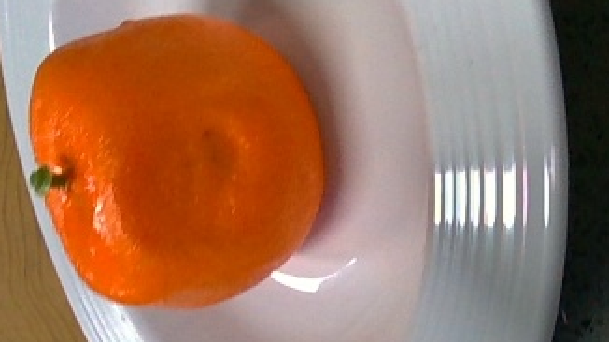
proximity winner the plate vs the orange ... plate
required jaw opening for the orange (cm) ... 6.8
